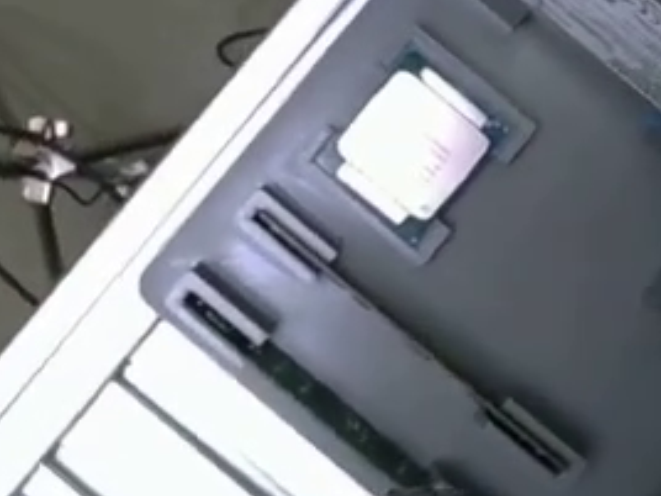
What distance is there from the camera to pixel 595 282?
350 millimetres

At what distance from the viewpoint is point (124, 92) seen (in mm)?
1209

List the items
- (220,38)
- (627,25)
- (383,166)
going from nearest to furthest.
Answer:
(627,25) < (383,166) < (220,38)

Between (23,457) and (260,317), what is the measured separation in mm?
103

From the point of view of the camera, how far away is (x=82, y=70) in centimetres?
121.0

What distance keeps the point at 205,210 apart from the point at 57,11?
0.953 m

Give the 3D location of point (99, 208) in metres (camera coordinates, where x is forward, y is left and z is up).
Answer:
(1.119, 0.263, 0.047)

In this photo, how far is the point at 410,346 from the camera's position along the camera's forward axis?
349mm

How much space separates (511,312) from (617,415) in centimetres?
5.3

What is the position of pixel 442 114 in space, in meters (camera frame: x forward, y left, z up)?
(0.334, -0.039, 0.046)

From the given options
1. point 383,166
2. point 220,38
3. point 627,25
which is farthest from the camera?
point 220,38

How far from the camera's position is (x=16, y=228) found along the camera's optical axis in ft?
4.022

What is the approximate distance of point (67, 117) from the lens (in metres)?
1.212

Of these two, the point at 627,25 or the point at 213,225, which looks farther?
the point at 213,225

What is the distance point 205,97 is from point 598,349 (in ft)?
3.013

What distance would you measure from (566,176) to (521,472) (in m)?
0.107

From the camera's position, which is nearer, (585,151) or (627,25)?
(627,25)

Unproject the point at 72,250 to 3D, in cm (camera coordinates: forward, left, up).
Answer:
(113.2, 29.6, -0.1)

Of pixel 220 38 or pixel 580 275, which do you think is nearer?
pixel 580 275

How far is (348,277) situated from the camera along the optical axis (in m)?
0.350

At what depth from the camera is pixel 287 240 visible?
13.08 inches

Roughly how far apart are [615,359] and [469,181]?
82mm

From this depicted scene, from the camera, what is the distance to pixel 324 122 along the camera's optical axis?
34.4cm
